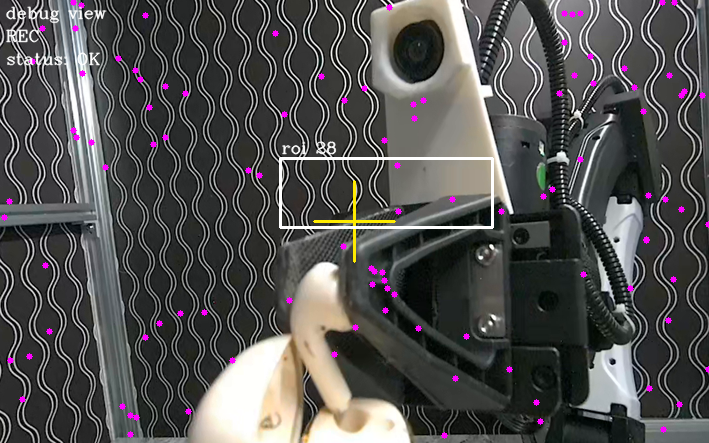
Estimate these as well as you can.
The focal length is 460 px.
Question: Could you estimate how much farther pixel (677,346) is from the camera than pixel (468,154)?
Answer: 48.3 centimeters

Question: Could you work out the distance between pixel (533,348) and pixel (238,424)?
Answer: 10.8 centimeters

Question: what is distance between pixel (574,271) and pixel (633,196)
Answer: 34.2 centimeters

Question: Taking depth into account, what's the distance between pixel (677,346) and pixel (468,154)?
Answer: 68.0 centimeters

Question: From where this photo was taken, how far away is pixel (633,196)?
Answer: 43.4 centimeters

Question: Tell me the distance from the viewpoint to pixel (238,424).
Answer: 7.0 centimeters

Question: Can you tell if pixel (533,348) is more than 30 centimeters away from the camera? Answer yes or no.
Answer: no

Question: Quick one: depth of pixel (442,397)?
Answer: 13.1 centimeters

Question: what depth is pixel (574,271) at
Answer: 15.3 centimeters

